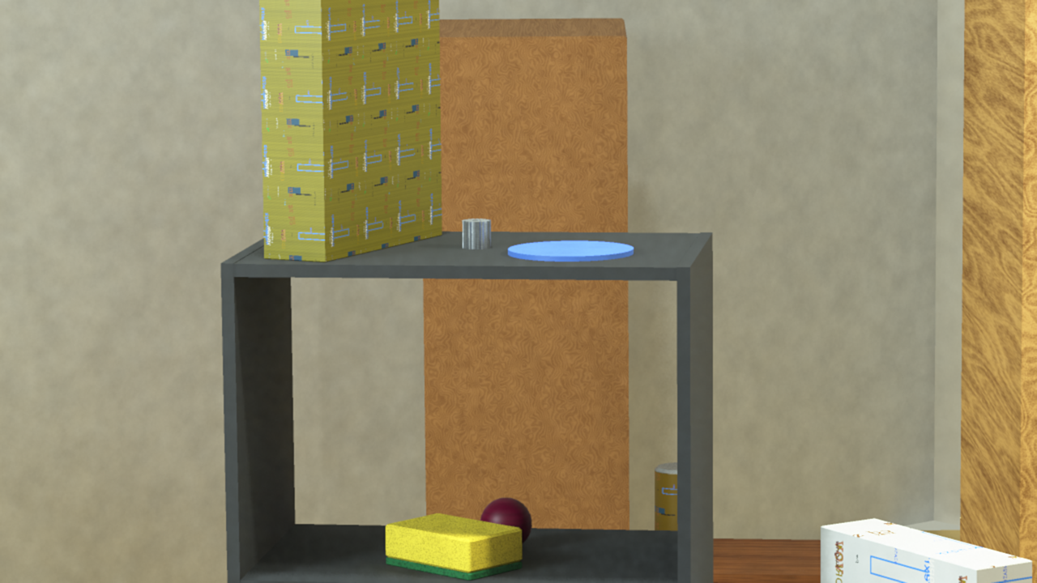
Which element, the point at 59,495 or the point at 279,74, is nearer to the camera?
the point at 279,74

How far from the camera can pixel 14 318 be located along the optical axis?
5942 millimetres

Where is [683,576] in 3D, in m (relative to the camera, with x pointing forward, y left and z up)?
(2.700, -0.128, -0.222)

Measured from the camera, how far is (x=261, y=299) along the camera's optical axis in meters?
2.819

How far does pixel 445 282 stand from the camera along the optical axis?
5.616 meters

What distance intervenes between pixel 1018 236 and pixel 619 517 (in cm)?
208.2

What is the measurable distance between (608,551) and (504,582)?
0.461ft

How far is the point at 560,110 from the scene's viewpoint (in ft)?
18.290

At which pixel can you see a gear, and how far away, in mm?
(476, 234), 2790 mm

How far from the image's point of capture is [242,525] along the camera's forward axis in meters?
2.756

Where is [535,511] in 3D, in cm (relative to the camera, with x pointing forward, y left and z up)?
(566.4, -2.7, -35.9)

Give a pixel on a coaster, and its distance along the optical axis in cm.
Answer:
(570, 251), 274.1 cm

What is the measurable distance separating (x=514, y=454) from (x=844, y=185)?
1.705 meters

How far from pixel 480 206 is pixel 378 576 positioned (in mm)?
2862

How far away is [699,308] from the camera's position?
2.760 meters

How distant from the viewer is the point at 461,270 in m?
2.691

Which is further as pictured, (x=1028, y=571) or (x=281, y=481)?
(x=281, y=481)

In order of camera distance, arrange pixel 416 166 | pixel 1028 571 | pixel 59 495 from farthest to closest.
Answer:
pixel 59 495
pixel 416 166
pixel 1028 571

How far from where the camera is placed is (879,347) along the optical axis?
23.788ft
